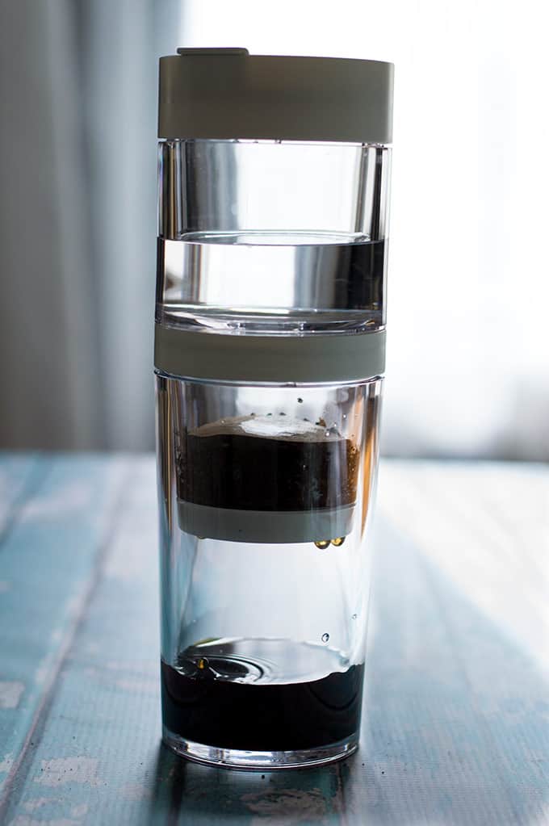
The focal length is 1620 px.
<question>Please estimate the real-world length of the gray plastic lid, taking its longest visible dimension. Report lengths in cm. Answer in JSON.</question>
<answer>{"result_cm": 7.5}</answer>
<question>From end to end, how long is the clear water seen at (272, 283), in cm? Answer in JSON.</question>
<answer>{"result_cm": 7.4}</answer>
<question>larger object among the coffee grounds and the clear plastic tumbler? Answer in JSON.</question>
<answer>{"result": "clear plastic tumbler"}</answer>
